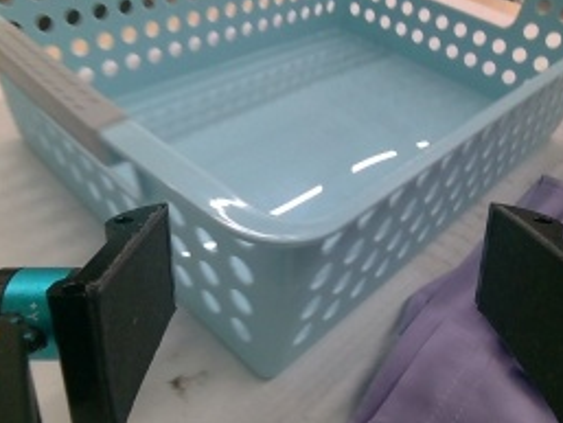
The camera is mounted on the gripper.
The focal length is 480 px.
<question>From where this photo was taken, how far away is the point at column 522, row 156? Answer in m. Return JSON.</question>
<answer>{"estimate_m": 0.273}</answer>
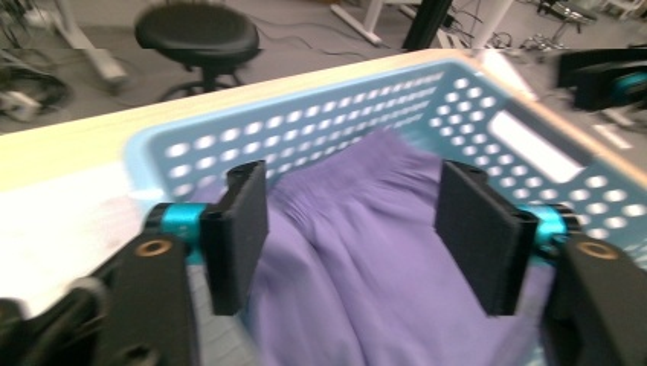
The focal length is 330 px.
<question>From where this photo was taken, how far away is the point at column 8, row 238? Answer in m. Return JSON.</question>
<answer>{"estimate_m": 0.187}</answer>
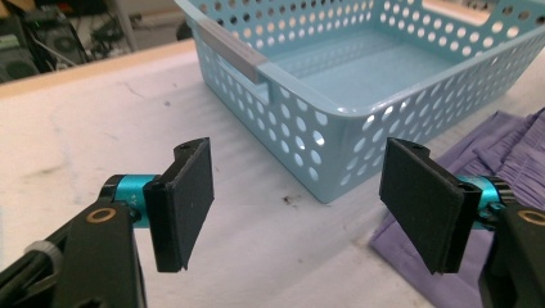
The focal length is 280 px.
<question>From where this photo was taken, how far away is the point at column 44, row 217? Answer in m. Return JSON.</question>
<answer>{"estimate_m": 0.178}</answer>
